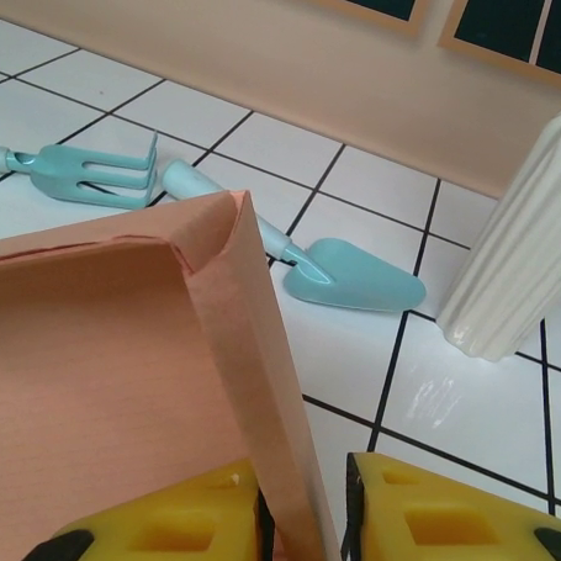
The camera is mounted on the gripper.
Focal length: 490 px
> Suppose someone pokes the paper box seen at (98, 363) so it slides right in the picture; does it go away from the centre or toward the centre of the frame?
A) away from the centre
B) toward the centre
B) toward the centre
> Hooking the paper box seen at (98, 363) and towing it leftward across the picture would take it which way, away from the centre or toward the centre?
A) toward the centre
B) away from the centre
B) away from the centre
